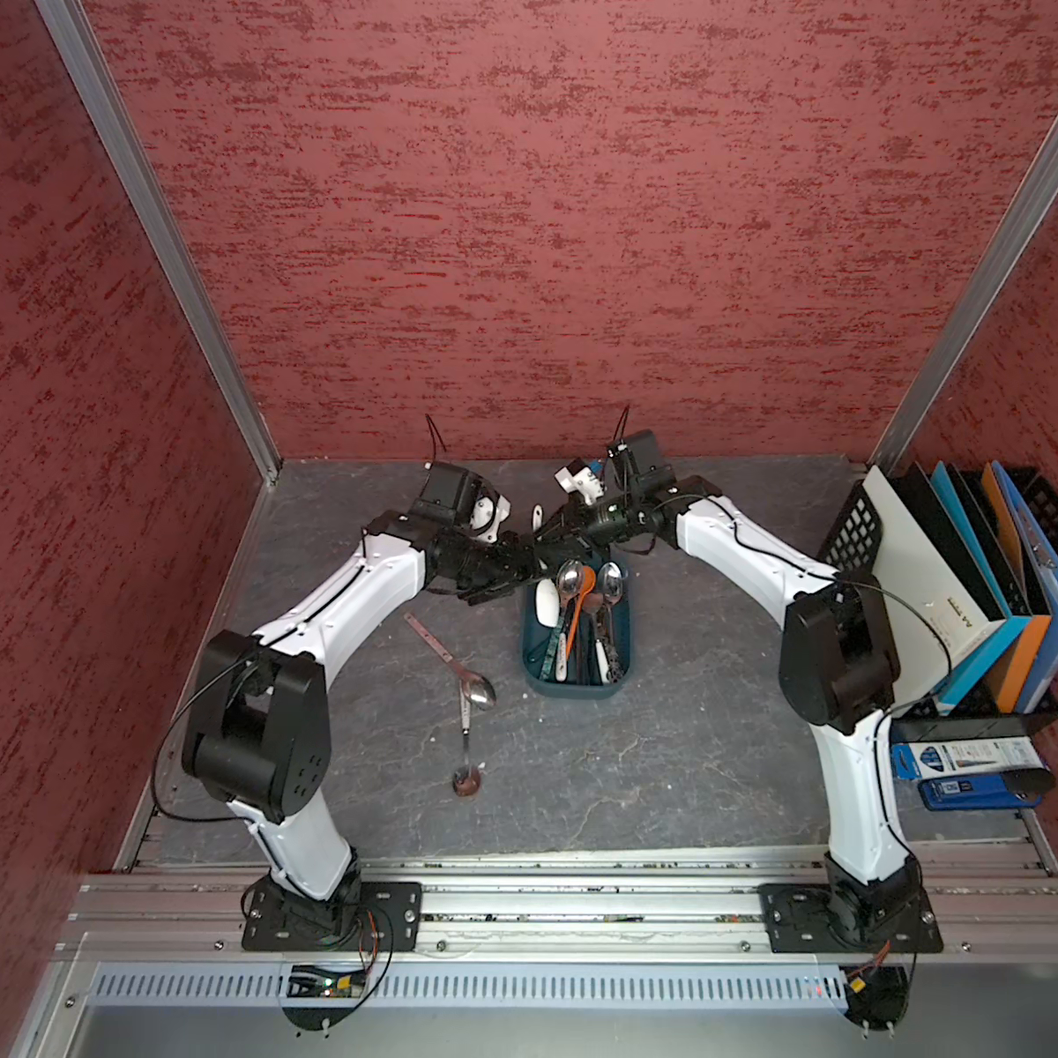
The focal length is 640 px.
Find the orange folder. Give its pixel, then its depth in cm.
(1010, 692), 81.4 cm
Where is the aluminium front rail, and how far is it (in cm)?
(467, 919), 76.4 cm
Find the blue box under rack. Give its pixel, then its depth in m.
(952, 775), 0.848 m
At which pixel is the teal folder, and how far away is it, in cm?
(961, 686), 78.5 cm
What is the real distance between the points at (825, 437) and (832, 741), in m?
0.779
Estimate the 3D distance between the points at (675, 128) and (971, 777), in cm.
92.2
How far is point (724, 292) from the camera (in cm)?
98.4
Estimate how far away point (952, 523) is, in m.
0.746
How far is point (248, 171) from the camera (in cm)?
85.2
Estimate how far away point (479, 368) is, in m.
1.098
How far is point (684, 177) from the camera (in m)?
0.851
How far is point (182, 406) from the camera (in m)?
0.979
